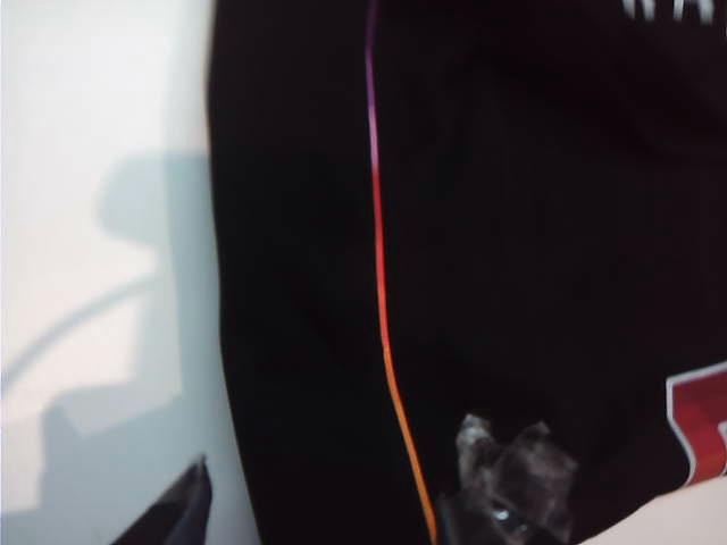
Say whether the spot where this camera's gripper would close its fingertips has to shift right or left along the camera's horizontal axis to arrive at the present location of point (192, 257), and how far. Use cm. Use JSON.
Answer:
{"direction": "left", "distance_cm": 4.5}

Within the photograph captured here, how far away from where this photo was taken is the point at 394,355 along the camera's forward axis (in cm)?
18.0

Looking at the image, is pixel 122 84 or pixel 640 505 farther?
pixel 640 505

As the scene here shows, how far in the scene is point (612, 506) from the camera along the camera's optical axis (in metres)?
0.203

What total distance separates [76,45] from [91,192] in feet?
0.138

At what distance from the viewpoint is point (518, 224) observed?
0.643 ft

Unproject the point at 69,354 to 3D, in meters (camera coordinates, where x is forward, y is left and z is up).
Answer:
(0.143, 0.084, -0.022)

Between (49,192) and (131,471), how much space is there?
0.081 meters

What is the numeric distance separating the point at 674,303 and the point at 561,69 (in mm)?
111

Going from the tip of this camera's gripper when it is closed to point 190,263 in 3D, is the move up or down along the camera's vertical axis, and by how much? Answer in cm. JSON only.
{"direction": "up", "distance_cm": 4.1}

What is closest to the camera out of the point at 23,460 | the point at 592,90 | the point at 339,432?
the point at 23,460

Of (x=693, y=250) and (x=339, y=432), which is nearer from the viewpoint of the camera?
(x=339, y=432)

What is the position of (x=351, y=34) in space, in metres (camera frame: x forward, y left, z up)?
(0.181, 0.008, 0.084)

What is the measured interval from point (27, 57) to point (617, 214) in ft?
0.699

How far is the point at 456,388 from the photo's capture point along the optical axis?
7.35 inches

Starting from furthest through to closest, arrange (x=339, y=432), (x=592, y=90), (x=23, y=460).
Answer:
(x=592, y=90) → (x=339, y=432) → (x=23, y=460)

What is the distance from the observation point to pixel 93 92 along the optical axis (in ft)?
0.487

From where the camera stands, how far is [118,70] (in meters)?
0.151

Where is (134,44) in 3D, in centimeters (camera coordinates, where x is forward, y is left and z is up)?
(15.3, 7.0, 6.8)

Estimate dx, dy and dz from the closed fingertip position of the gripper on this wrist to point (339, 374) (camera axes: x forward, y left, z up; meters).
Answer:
(0.076, 0.002, 0.005)

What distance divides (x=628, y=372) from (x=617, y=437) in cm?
2.7

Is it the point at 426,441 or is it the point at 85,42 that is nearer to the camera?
the point at 85,42

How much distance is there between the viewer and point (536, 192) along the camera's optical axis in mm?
201

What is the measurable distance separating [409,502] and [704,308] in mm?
159

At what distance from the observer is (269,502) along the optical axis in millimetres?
160

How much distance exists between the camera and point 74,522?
0.141m

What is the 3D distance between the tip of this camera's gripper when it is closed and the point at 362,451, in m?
0.078
